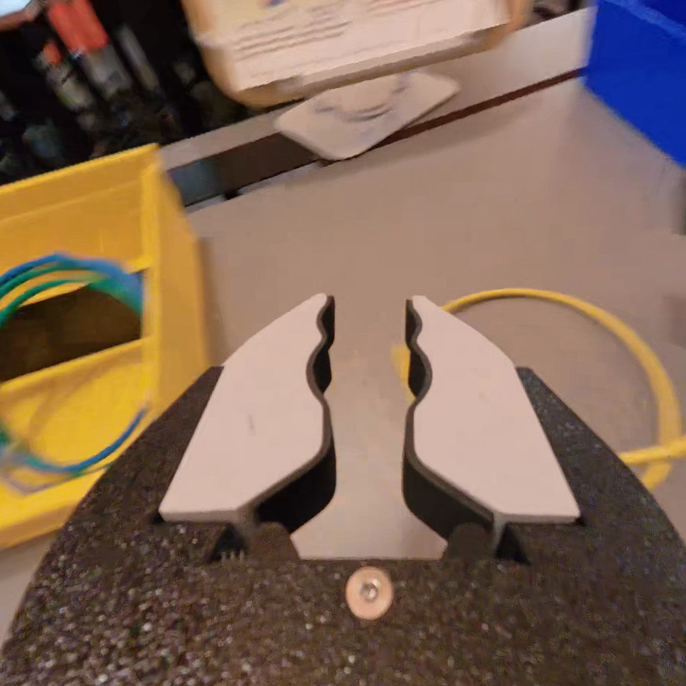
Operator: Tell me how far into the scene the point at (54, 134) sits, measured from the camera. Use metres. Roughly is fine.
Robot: 1.90 metres
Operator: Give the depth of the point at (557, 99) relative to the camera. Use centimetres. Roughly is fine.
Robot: 46 centimetres
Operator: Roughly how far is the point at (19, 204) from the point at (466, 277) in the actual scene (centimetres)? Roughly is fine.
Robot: 42 centimetres
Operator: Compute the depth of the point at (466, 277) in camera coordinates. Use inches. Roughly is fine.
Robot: 14 inches
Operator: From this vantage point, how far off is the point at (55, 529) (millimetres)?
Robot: 299 millimetres
